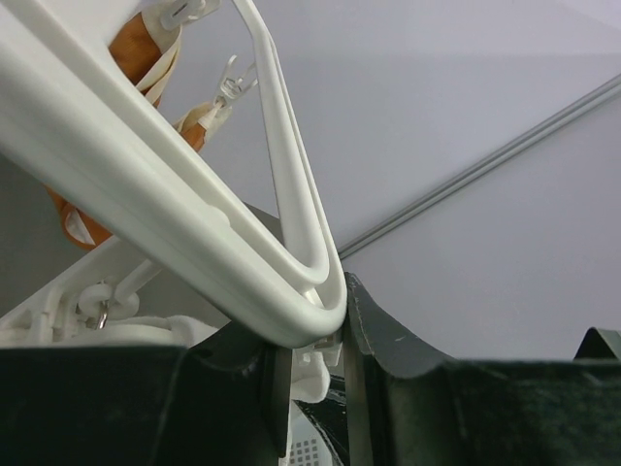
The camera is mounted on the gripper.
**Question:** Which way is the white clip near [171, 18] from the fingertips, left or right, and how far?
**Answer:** 9.9 cm left

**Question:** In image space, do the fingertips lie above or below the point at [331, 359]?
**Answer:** above

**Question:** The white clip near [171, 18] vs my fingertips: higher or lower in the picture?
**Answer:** higher

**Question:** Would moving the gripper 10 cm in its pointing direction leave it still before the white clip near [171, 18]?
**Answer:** yep

